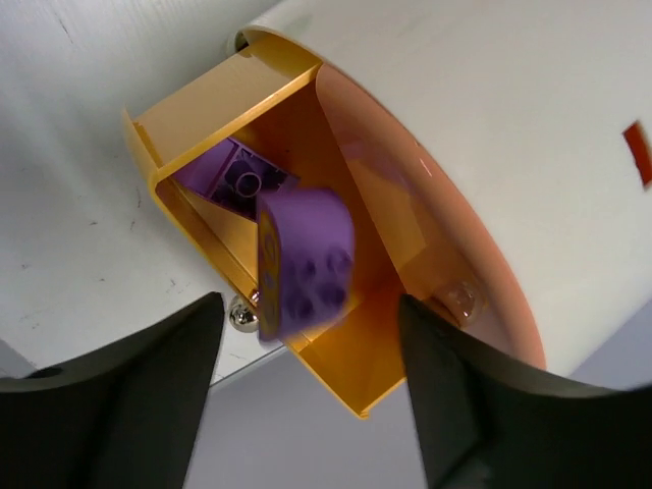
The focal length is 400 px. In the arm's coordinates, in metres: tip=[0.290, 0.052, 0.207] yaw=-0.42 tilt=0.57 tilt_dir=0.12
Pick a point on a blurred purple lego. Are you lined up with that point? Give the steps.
Blurred purple lego: pixel (306, 260)
Spot straight below the gripper: (309, 294)
Error right in the image ≈ -0.004 m
Error up in the image ≈ 0.021 m
Image right, in the arm's axes = (cos(yaw), sin(yaw)) = (cos(-0.42), sin(-0.42)) = (0.913, -0.408)
Image up, in the arm's axes = (-sin(yaw), cos(yaw)) = (0.408, 0.913)
Move = error right × image right + error up × image up = -0.004 × (0.913, -0.408) + 0.021 × (0.408, 0.913) = (0.005, 0.021) m
New position = tip + move = (0.290, 0.052) + (0.005, 0.021) = (0.295, 0.073) m
Distance to move = √(0.005² + 0.021²) = 0.022 m
Lined up (within 0.02 m)? 0.022 ≥ 0.02, so no
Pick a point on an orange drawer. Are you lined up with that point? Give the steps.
Orange drawer: pixel (204, 112)
Spot straight below the gripper: (309, 294)
Error right in the image ≈ -0.018 m
Error up in the image ≈ 0.058 m
Image right, in the arm's axes = (cos(yaw), sin(yaw)) = (cos(-0.42), sin(-0.42)) = (0.913, -0.408)
Image up, in the arm's axes = (-sin(yaw), cos(yaw)) = (0.408, 0.913)
Move = error right × image right + error up × image up = -0.018 × (0.913, -0.408) + 0.058 × (0.408, 0.913) = (0.007, 0.060) m
New position = tip + move = (0.290, 0.052) + (0.007, 0.060) = (0.297, 0.112) m
Distance to move = √(0.007² + 0.060²) = 0.060 m
Lined up (within 0.02 m)? 0.060 ≥ 0.02, so no
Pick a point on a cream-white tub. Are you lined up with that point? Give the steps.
Cream-white tub: pixel (489, 103)
Spot straight below the gripper: (309, 294)
Error right in the image ≈ 0.053 m
Error up in the image ≈ 0.068 m
Image right, in the arm's axes = (cos(yaw), sin(yaw)) = (cos(-0.42), sin(-0.42)) = (0.913, -0.408)
Image up, in the arm's axes = (-sin(yaw), cos(yaw)) = (0.408, 0.913)
Move = error right × image right + error up × image up = 0.053 × (0.913, -0.408) + 0.068 × (0.408, 0.913) = (0.076, 0.040) m
New position = tip + move = (0.290, 0.052) + (0.076, 0.040) = (0.366, 0.092) m
Distance to move = √(0.076² + 0.040²) = 0.086 m
Lined up (within 0.02 m)? 0.086 ≥ 0.02, so no
